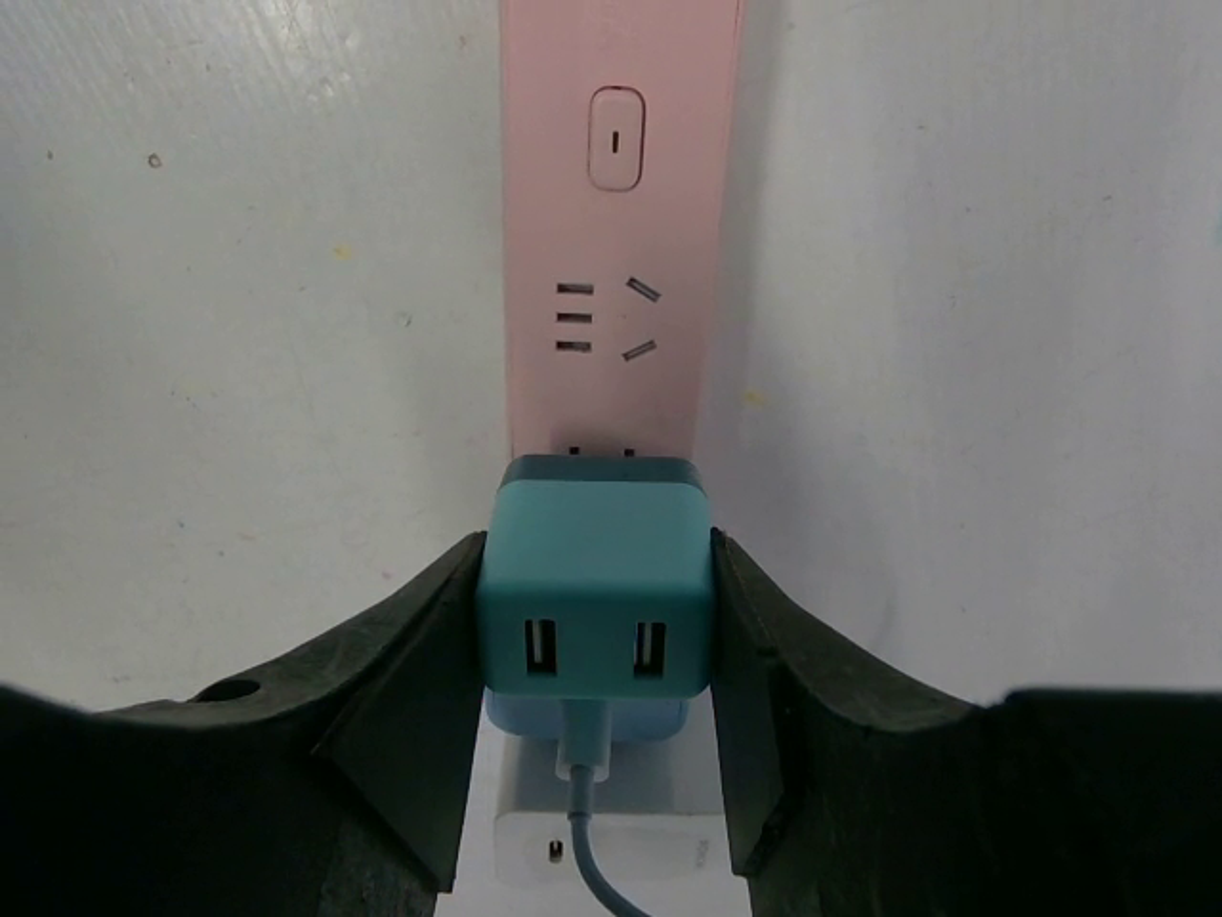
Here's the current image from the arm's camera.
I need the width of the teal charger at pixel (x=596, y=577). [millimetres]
Probably around 38 millimetres.
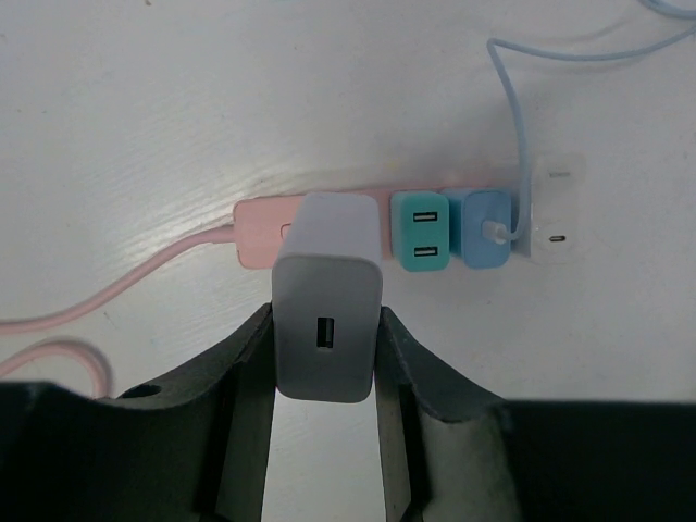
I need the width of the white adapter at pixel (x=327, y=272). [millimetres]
Probably around 32 millimetres.
